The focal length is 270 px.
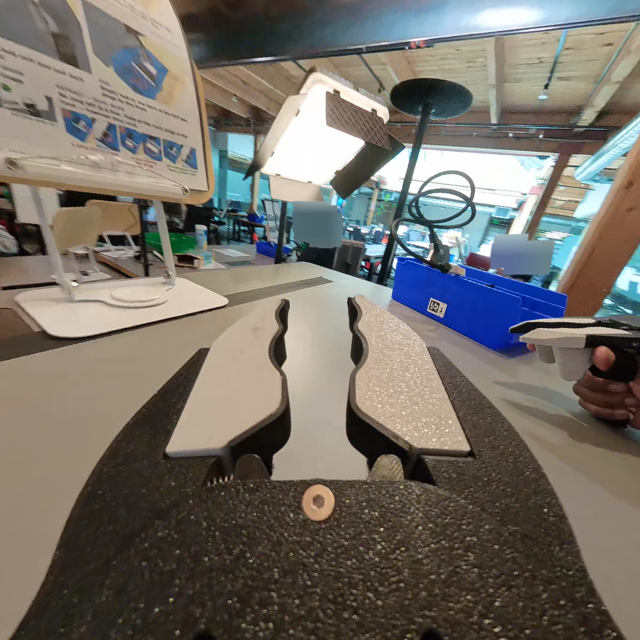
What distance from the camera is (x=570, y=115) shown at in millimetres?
4401

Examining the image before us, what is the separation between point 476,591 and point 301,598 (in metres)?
0.03

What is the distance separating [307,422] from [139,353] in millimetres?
197

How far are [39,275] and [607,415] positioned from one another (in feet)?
7.12

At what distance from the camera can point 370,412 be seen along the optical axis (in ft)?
0.23

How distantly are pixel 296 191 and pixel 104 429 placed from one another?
700 mm

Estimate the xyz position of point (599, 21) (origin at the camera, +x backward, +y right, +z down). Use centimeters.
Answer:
(-136.0, 141.6, -151.2)

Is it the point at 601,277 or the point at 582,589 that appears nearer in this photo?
the point at 582,589

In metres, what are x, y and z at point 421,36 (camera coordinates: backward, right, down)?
(-1.702, 0.646, -1.795)

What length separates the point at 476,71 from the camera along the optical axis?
379.8 cm

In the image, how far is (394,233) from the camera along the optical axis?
0.71 m

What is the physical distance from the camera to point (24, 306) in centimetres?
32.6

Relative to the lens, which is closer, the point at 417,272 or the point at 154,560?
the point at 154,560

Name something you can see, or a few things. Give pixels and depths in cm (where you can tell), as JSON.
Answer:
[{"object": "lit lamp panel", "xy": [322, 135], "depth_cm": 60.3}, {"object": "instruction board", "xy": [104, 97], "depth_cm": 34.0}, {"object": "grey table", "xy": [104, 381], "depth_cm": 24.3}, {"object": "blue bin", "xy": [478, 308], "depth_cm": 48.7}, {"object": "black braided cable", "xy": [440, 204]}]

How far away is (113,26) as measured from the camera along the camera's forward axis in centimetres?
34.0

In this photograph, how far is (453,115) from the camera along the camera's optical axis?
1413mm

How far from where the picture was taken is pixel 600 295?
1.36 meters

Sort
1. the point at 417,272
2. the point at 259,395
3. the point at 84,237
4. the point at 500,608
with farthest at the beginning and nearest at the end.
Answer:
1. the point at 84,237
2. the point at 417,272
3. the point at 259,395
4. the point at 500,608
